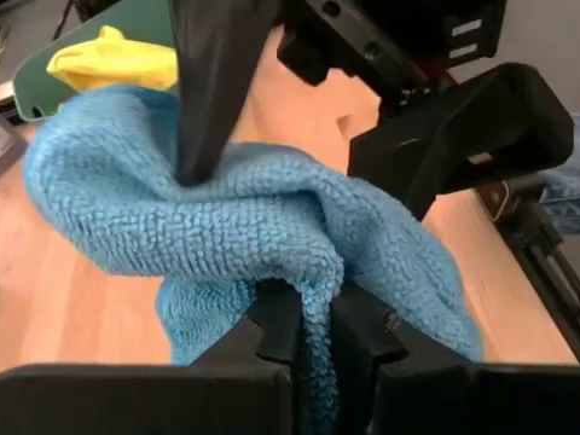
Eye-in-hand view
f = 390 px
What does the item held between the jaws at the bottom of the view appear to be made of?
It appears to be made of a soft, textured fabric resembling terry cloth.
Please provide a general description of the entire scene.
A blue, textured towel is held between black gripper jaws at the bottom of the view, while black mechanical parts extend in from above. Beneath them is a light, wood-toned surface. In the upper left, a crumpled yellow item rests at a green tray or bin.
depth from camera for point <212, 248>
[cm] Round it.
approx. 9 centimeters
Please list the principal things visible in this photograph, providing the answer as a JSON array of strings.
["blue towel", "black gripper jaws", "black robotic mechanism", "crumpled yellow item", "green tray or bin", "light wood-toned surface"]
